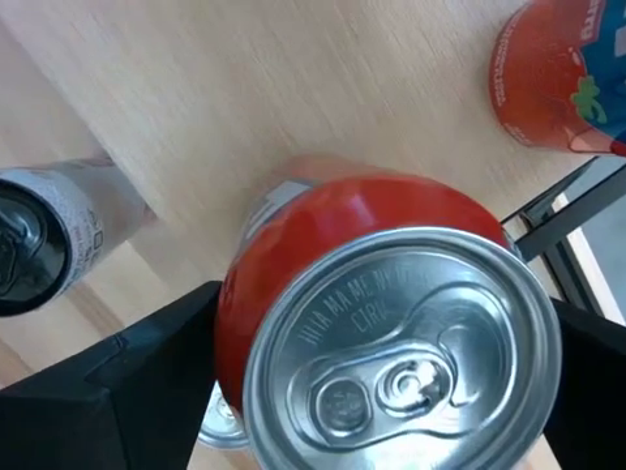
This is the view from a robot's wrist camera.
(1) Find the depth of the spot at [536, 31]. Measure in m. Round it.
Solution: approx. 0.15 m
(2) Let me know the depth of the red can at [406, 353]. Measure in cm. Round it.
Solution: approx. 7 cm
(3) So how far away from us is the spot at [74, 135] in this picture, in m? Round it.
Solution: approx. 0.30 m
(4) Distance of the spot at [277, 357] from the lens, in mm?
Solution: approx. 73 mm
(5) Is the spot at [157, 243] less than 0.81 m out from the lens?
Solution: yes
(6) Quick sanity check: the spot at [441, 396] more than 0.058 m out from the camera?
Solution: yes
